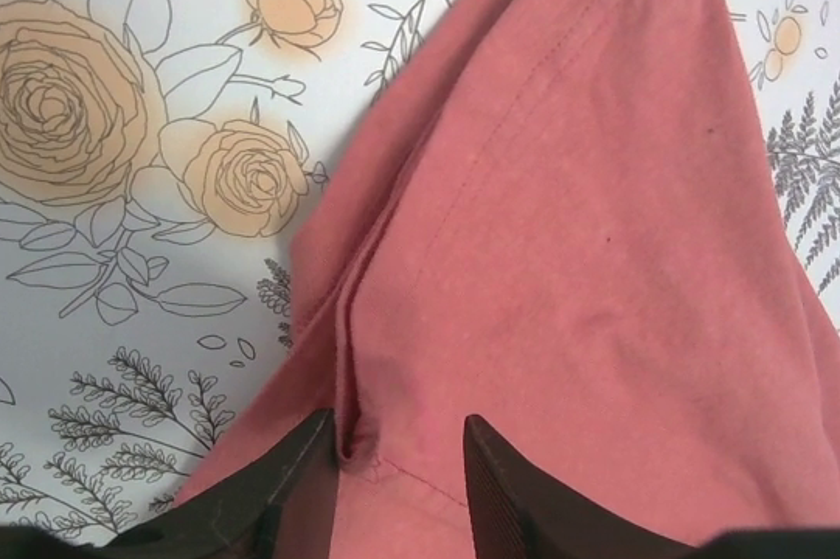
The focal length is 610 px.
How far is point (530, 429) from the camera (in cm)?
20.1
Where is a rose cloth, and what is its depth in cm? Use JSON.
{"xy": [544, 249], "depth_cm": 17.8}
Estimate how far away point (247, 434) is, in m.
0.161
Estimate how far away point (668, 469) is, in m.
0.233
